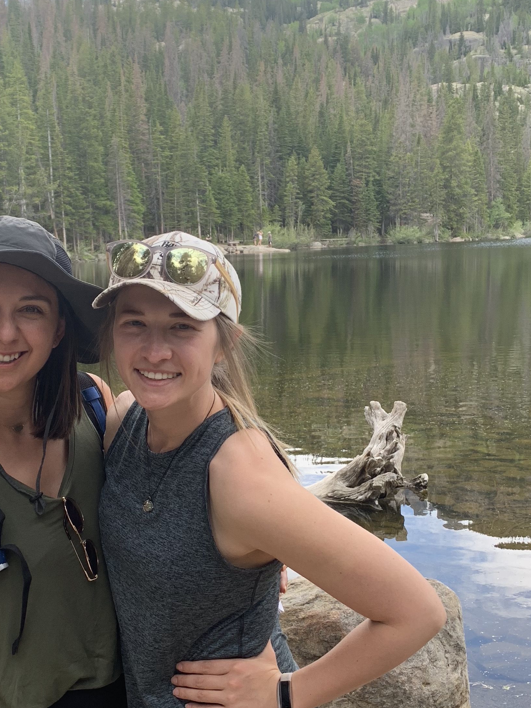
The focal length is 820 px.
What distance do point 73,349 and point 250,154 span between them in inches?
3127

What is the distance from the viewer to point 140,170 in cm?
7023

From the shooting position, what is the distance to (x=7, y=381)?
1.50 metres

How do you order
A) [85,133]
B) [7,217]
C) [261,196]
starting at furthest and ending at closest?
1. [261,196]
2. [85,133]
3. [7,217]

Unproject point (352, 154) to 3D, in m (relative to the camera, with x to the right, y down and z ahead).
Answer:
(7.94, -18.42, 78.20)

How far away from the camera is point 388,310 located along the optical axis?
83.7ft

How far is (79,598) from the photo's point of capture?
4.91ft

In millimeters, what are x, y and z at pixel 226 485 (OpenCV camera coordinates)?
(-67, 222, 1383)

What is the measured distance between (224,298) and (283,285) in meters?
34.6

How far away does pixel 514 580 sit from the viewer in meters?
6.75

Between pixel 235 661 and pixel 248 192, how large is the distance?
2758 inches

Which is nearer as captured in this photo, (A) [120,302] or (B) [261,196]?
(A) [120,302]

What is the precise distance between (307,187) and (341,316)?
52.7m

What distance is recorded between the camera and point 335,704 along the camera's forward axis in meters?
2.81

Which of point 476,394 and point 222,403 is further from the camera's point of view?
point 476,394

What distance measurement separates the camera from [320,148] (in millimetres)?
80102

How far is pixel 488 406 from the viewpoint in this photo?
1323cm

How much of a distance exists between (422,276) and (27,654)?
37.2 metres

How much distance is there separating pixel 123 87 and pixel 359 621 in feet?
255

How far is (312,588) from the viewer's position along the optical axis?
3.09 metres

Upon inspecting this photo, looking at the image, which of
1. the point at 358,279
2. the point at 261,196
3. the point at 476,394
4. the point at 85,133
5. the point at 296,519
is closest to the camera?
the point at 296,519

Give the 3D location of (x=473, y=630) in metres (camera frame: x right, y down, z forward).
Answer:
(1.45, 1.93, 5.82)
